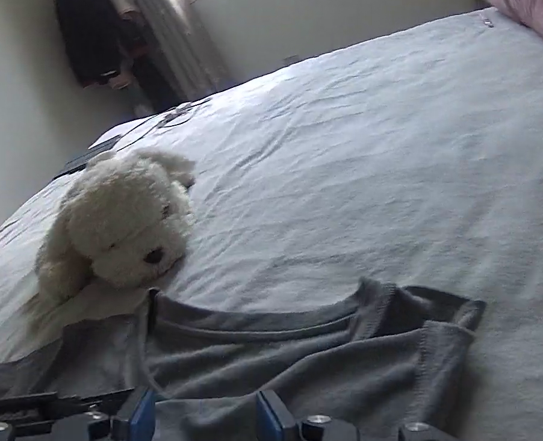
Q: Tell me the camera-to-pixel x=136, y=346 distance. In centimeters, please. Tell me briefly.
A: Pixel x=136, y=346 has a depth from the camera of 31.7 centimeters.
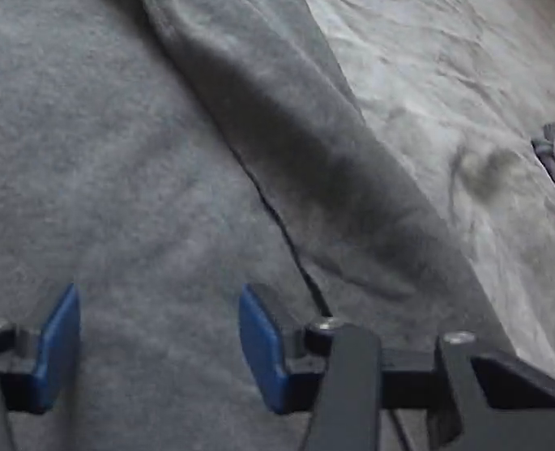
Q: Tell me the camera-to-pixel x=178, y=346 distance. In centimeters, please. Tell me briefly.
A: Pixel x=178, y=346 has a depth from the camera of 17.8 centimeters.
